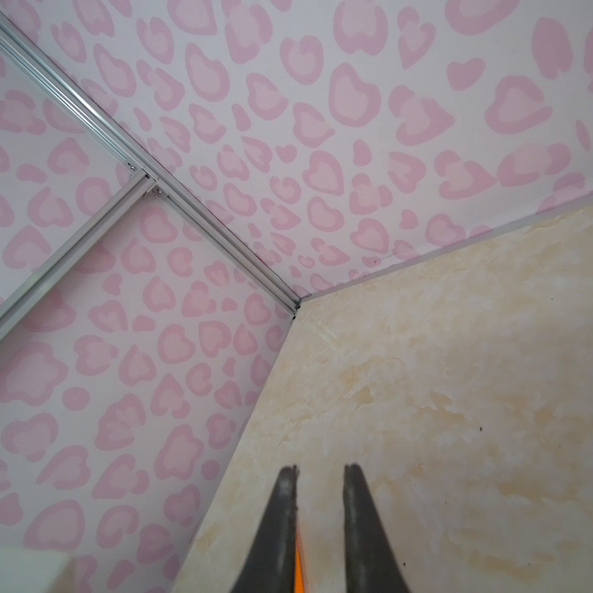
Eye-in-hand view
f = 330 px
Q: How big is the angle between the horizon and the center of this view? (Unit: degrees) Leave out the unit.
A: 22
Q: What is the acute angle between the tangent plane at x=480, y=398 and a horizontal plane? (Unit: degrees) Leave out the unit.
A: 0
